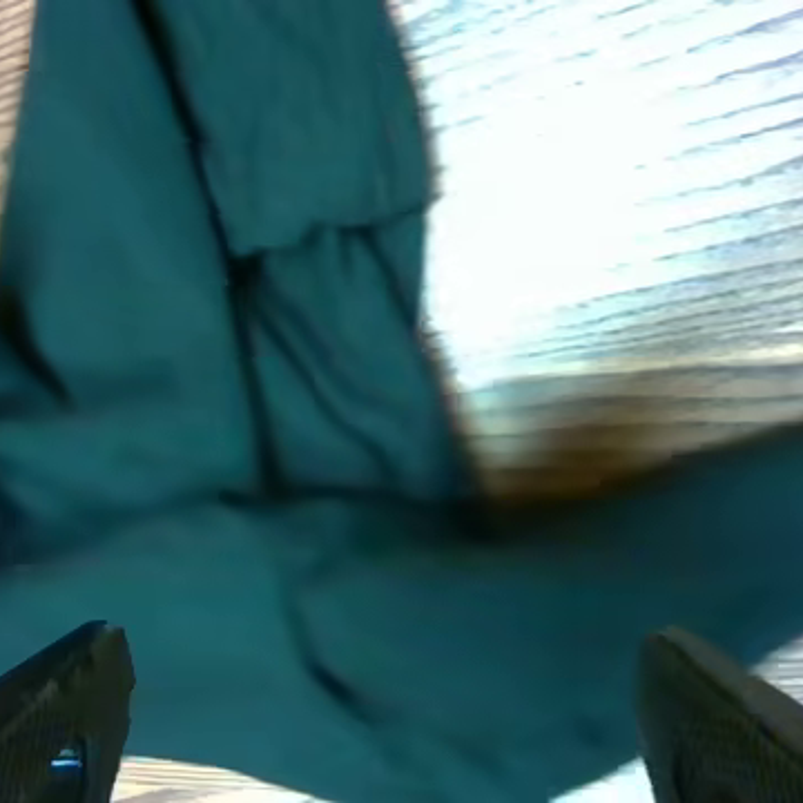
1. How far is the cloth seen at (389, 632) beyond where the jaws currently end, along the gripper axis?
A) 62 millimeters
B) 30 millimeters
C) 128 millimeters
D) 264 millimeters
C)
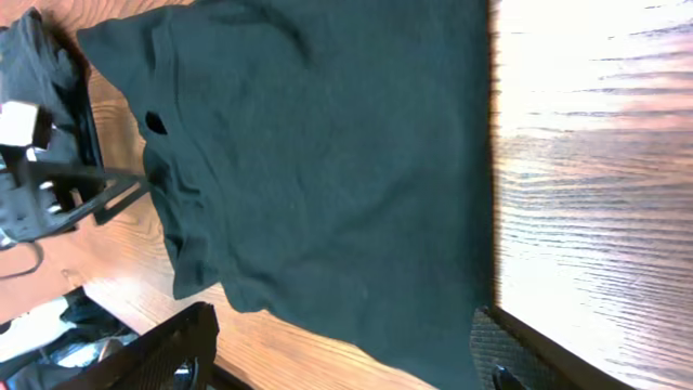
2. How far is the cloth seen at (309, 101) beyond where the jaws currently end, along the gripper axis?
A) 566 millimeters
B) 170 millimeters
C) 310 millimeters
B)
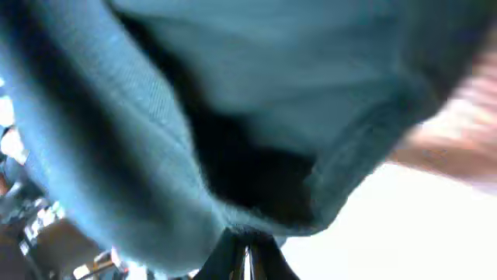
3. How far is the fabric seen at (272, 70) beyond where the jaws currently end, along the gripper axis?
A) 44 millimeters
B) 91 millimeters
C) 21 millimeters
C)
